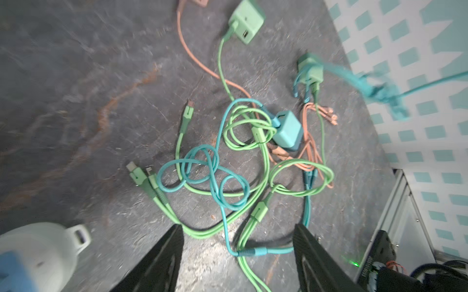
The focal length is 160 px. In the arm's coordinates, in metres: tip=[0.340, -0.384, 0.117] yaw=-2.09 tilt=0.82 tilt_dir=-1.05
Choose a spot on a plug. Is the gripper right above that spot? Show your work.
Plug: pixel (247, 14)
Spot straight below the gripper: (190, 208)
Gap right in the image ≈ 0.056 m
Gap up in the image ≈ 0.242 m
Image right, in the arm's axes = (cos(yaw), sin(yaw)) = (cos(-2.09), sin(-2.09)) = (-0.496, -0.868)
Image up, in the arm's axes = (-sin(yaw), cos(yaw)) = (0.868, -0.496)
Move = gap right × image right + gap up × image up = 0.056 × (-0.496, -0.868) + 0.242 × (0.868, -0.496) = (0.182, -0.169) m
Target = tip + move = (0.340, -0.384) + (0.182, -0.169) = (0.522, -0.553) m
Distance to move = √(0.182² + (-0.169)²) = 0.248 m
Lined up (within 0.02 m)? 0.248 ≥ 0.02, so no
